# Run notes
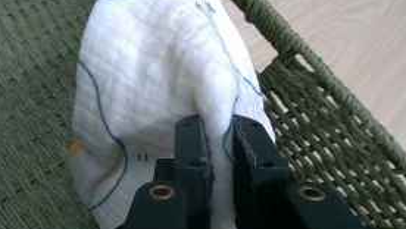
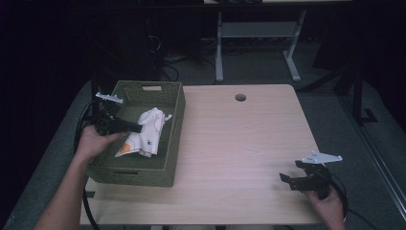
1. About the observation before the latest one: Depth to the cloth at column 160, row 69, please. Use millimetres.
119 millimeters
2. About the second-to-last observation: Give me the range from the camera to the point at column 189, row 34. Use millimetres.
114 millimeters
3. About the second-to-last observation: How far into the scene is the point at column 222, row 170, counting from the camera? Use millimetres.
98 millimeters
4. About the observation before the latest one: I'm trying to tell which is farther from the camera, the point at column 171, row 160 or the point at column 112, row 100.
the point at column 112, row 100
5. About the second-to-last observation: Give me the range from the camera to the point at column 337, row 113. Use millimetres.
181 millimeters
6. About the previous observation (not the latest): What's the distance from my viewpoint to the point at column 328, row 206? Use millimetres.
68 millimeters
